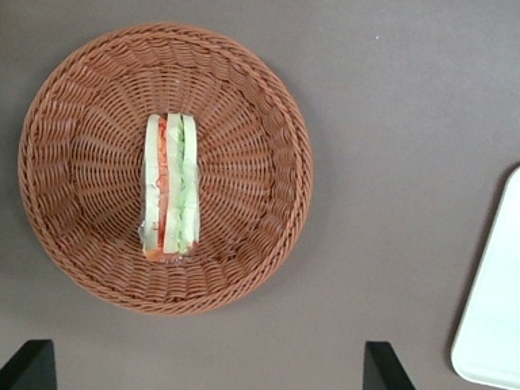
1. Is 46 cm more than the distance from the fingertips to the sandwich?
yes
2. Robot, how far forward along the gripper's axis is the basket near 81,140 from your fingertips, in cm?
40.5
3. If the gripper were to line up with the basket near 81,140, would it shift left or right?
left
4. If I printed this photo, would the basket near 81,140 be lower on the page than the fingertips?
no
